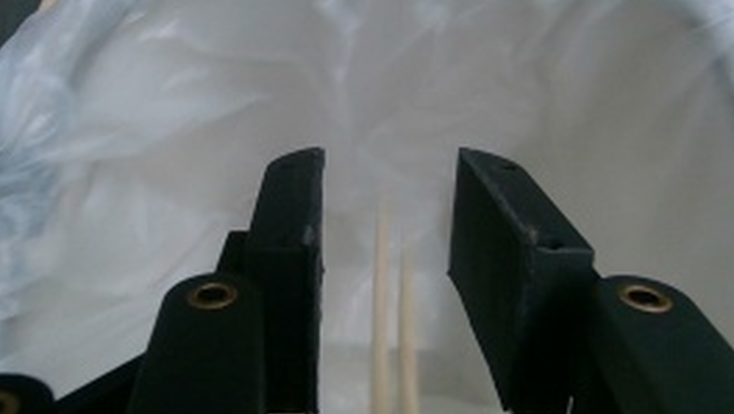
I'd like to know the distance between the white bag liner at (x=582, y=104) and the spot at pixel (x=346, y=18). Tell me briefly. Close to 9.7 cm.
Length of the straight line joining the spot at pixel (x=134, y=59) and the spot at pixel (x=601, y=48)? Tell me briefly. My estimate is 15.2 cm.
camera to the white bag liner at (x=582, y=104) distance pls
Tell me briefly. 23.0 cm or so.
